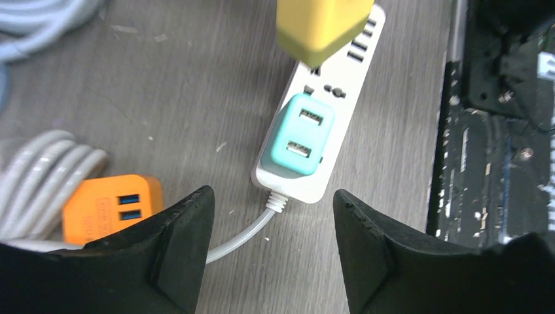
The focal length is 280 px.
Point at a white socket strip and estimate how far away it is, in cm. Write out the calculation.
Position in the image: (343, 69)
Edge pixels: (288, 85), (354, 109)
Size in pixels = √((354 − 288)² + (109 − 85)²) = 70 px
Actual size ≈ 4.9 cm
Depth = focal length × actual size ÷ size in pixels = 280 × 4.9 ÷ 70 = 19.6 cm
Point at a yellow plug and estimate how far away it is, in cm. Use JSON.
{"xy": [319, 24], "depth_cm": 10.8}
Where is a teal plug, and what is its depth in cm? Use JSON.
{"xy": [294, 152], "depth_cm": 14.1}
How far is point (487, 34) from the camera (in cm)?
25.2
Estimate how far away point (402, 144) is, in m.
0.24
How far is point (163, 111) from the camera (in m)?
0.21
